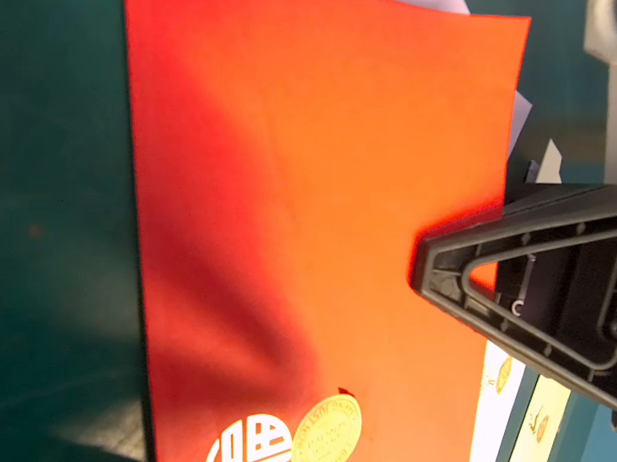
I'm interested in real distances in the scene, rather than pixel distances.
distance pixel [407, 126] and pixel [306, 405]
Answer in a sentence. It's about 79 mm.
I'd like the distance from the camera to pixel [3, 106]. Tell me briefly. Looks like 57 mm.
If I'm looking through this camera, how far away is pixel [306, 405]? Tell me briefly. 111 mm.
Guess how far pixel [222, 241] is from the lens. Tell me briefly. Close to 87 mm.
depth of pixel [407, 126]
Tell me briefly. Maybe 118 mm.
What's the length of the vector from pixel [3, 106] to pixel [231, 212]? Tell me briefly. roughly 44 mm
